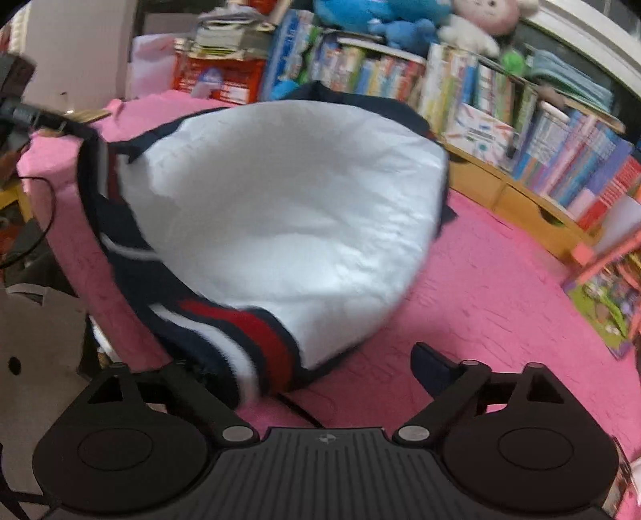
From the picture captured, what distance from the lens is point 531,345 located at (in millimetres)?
295

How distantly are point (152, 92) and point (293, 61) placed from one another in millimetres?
470

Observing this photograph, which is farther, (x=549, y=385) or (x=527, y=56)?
(x=527, y=56)

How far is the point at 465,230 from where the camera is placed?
1.480 feet

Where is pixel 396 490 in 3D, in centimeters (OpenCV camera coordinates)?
(1.2, 3.6, 4.0)

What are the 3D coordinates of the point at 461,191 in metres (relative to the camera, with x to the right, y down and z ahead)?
(0.272, -0.166, 0.553)

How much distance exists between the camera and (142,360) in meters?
0.18

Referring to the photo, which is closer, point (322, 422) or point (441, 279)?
point (322, 422)

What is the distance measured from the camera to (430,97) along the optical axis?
1.814 ft

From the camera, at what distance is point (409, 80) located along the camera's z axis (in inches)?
20.06

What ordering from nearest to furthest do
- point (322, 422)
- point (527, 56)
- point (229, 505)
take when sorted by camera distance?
point (229, 505)
point (322, 422)
point (527, 56)

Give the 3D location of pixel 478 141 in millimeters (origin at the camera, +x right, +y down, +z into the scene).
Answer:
(297, -257, 499)

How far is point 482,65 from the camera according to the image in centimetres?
45.8

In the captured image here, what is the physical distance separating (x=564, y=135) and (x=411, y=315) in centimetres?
50.4

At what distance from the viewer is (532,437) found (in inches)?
1.81

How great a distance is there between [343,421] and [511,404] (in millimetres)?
151

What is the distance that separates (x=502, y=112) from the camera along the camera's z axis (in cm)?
48.7

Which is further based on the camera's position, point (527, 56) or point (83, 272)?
point (527, 56)

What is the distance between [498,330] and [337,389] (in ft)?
0.68

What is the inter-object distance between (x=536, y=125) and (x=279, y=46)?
0.60 m

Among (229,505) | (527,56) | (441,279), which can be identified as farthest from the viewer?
(527,56)

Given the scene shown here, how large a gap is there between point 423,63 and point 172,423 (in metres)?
0.69

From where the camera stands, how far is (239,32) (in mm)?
528
